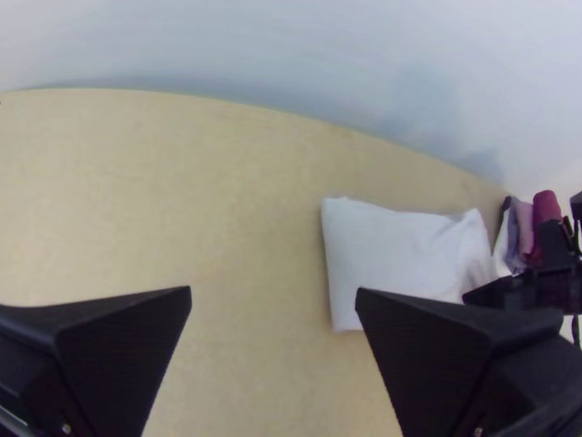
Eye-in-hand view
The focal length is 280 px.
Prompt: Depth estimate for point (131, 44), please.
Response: Roughly 10.5 inches.

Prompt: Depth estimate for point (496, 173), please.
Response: Roughly 25.1 inches.

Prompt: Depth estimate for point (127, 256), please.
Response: Roughly 9.5 inches.

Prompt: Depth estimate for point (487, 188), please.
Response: Roughly 21.1 inches.

